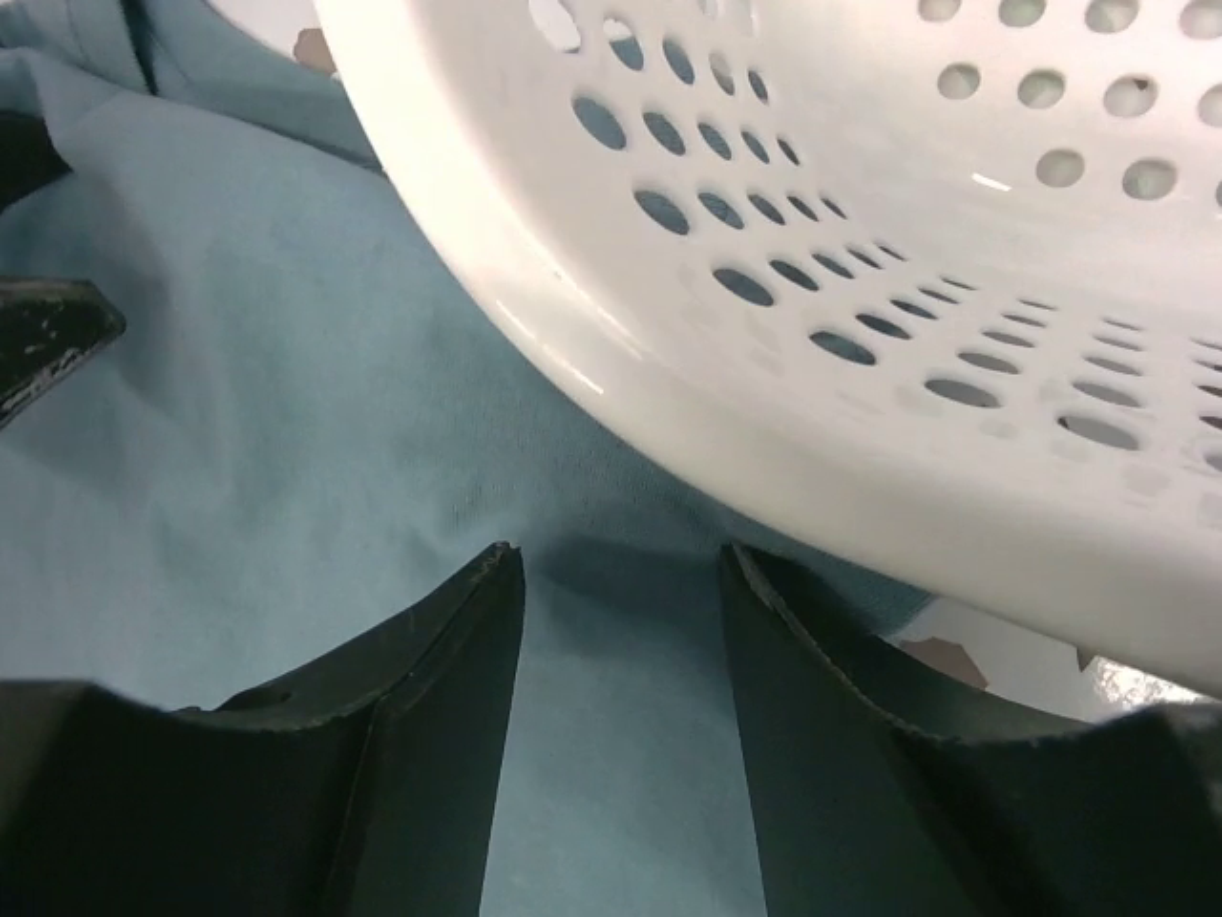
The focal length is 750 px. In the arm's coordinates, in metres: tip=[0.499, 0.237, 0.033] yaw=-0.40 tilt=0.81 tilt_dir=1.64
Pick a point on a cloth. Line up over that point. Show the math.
Cloth: at (308, 428)
Where the gripper would land: (626, 556)
Error right in the picture ~ -0.084 m
Error up in the picture ~ 0.022 m
Picture right, in the arm's axes = (cos(yaw), sin(yaw)) = (cos(-0.40), sin(-0.40)) = (0.921, -0.389)
Picture up, in the arm's axes = (-sin(yaw), cos(yaw)) = (0.389, 0.921)
Move = error right * picture right + error up * picture up = -0.084 * (0.921, -0.389) + 0.022 * (0.389, 0.921) = (-0.069, 0.053) m
Target = tip + move = (0.499, 0.237) + (-0.069, 0.053) = (0.430, 0.290) m
Distance to move = sqrt((-0.069)**2 + 0.053**2) = 0.087 m
Lined up before moving (within 0.02 m)? 0.087 >= 0.02, so no
